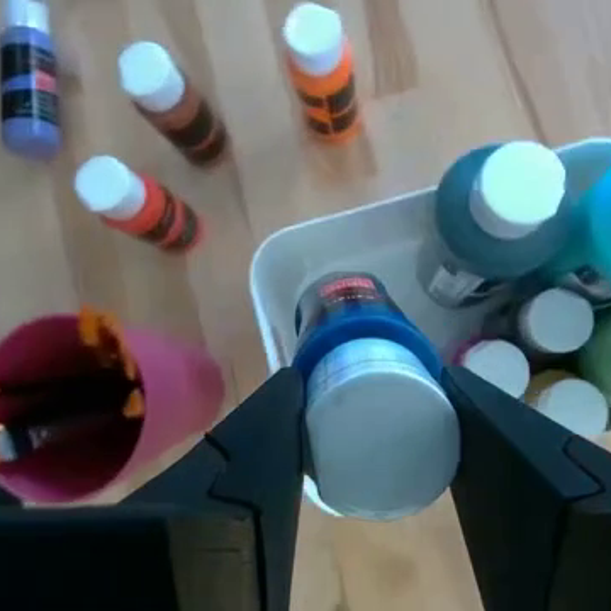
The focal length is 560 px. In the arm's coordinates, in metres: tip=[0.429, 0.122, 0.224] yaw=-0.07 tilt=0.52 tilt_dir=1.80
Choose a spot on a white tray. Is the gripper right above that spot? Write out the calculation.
White tray: at (301, 255)
Where the gripper would land: (385, 394)
Error right in the picture: about -0.058 m
Error up in the picture: about 0.069 m
Picture right, in the arm's axes = (cos(yaw), sin(yaw)) = (cos(-0.07), sin(-0.07)) = (0.998, -0.070)
Picture up, in the arm's axes = (-sin(yaw), cos(yaw)) = (0.070, 0.998)
Move = error right * picture right + error up * picture up = -0.058 * (0.998, -0.070) + 0.069 * (0.070, 0.998) = (-0.053, 0.073) m
New position = tip + move = (0.429, 0.122) + (-0.053, 0.073) = (0.376, 0.195) m
Distance to move = sqrt((-0.053)^2 + 0.073^2) = 0.090 m
Lined up (within 0.02 m)? 0.090 >= 0.02, so no
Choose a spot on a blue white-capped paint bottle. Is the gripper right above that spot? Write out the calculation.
Blue white-capped paint bottle: at (345, 314)
Where the gripper would land: (385, 394)
Error right in the picture: about -0.008 m
Error up in the picture: about 0.016 m
Picture right, in the arm's axes = (cos(yaw), sin(yaw)) = (cos(-0.07), sin(-0.07)) = (0.998, -0.070)
Picture up, in the arm's axes = (-sin(yaw), cos(yaw)) = (0.070, 0.998)
Move = error right * picture right + error up * picture up = -0.008 * (0.998, -0.070) + 0.016 * (0.070, 0.998) = (-0.007, 0.017) m
New position = tip + move = (0.429, 0.122) + (-0.007, 0.017) = (0.422, 0.139) m
Distance to move = sqrt((-0.007)^2 + 0.017^2) = 0.018 m
Lined up (within 0.02 m)? 0.018 < 0.02, so yes
